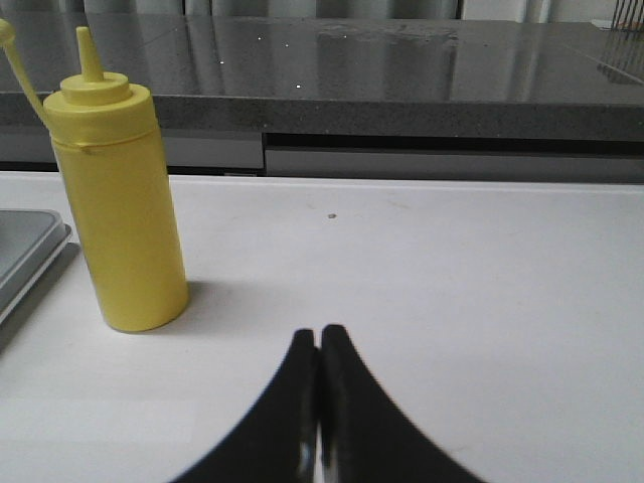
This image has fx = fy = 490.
The bottle at (121, 221) lies to the gripper's left.
The forward offset of the bottle at (121, 221) from the gripper's fingertips along the tool axis is 18.9 centimeters.
